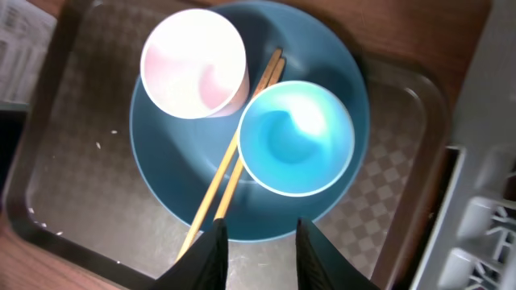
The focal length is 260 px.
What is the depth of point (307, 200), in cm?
22.8
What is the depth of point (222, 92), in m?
0.27
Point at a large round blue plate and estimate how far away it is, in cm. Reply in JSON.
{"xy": [180, 146], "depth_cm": 26.8}
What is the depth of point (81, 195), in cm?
29.1
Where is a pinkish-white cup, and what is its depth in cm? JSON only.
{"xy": [192, 61], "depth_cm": 23.4}
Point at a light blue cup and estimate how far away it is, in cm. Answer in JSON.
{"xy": [296, 138], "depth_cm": 25.6}
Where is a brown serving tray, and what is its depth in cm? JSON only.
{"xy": [85, 210], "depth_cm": 29.0}
